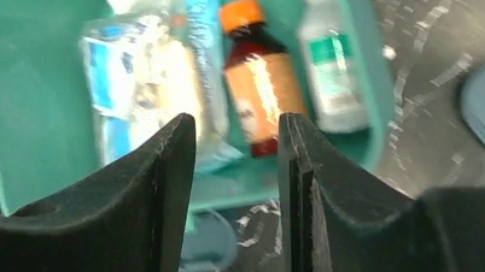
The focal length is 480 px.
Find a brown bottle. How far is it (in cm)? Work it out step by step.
Pixel: (262, 81)
Edges: (228, 86), (292, 65)
Span in pixels = √((292 − 228)² + (86 − 65)²) = 67 px
Real span ≈ 4.2 cm
Depth = focal length × real span ÷ span in pixels = 480 × 4.2 ÷ 67 = 30.1 cm
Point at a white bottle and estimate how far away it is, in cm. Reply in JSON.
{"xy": [334, 84], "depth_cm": 27.1}
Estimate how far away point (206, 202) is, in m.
0.217
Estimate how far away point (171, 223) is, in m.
0.099
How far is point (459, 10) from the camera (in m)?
0.290
